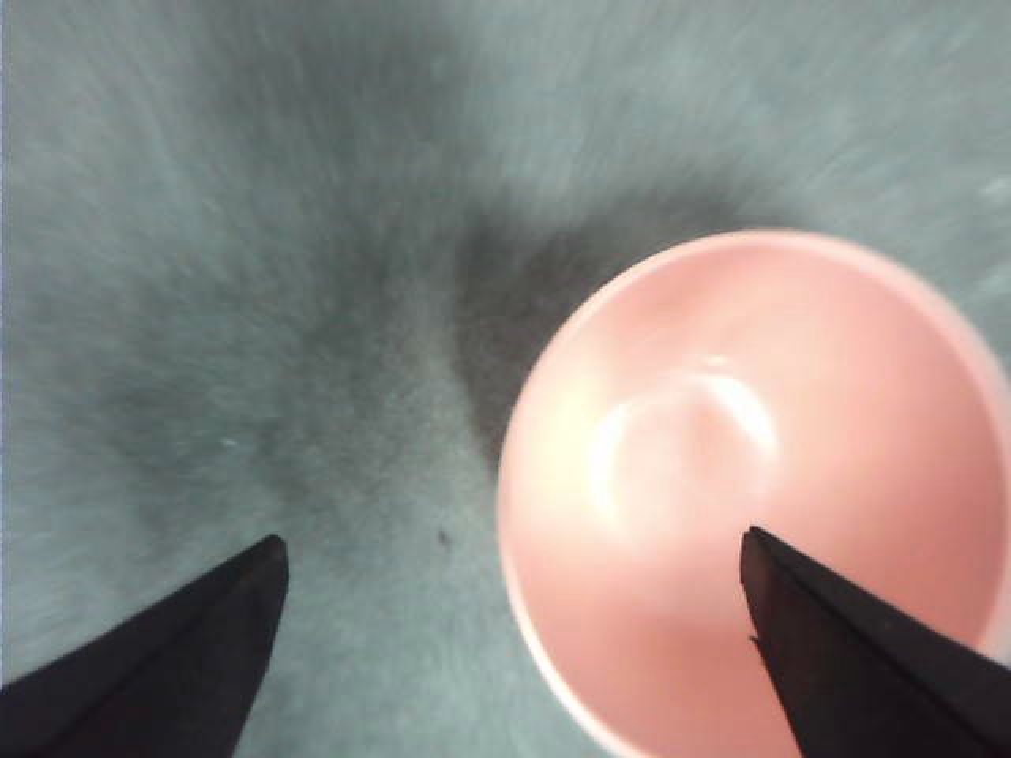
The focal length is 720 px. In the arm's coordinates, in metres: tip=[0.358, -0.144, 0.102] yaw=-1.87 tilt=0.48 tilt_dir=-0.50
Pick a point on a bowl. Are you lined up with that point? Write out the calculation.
Bowl: at (774, 379)
Spot straight below the gripper: (510, 536)
Offset right in the image ≈ 0.075 m
Offset up in the image ≈ 0.037 m
Image right, in the arm's axes = (cos(yaw), sin(yaw)) = (cos(-1.87), sin(-1.87)) = (-0.295, -0.956)
Image up, in the arm's axes = (-sin(yaw), cos(yaw)) = (0.956, -0.295)
Move = offset right · image right + offset up · image up = 0.075 · (-0.295, -0.956) + 0.037 · (0.956, -0.295) = (0.013, -0.083) m
New position = tip + move = (0.358, -0.144) + (0.013, -0.083) = (0.371, -0.227) m
Length of the move = √(0.013² + (-0.083)²) = 0.084 m
Lined up (within 0.02 m)? 0.084 ≥ 0.02, so no
